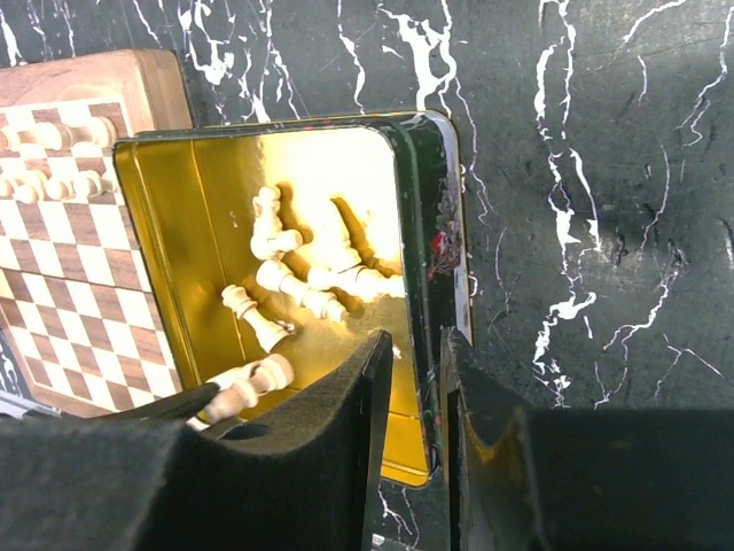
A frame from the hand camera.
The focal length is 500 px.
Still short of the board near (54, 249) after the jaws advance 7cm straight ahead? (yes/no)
Yes.
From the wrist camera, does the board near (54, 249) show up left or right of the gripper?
Left.
